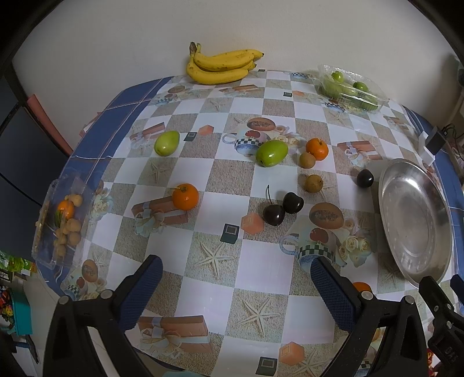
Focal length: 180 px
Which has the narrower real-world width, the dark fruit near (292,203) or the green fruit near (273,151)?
The dark fruit.

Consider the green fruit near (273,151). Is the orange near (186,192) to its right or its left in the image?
Left.

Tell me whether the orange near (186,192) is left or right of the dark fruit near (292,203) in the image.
Left.

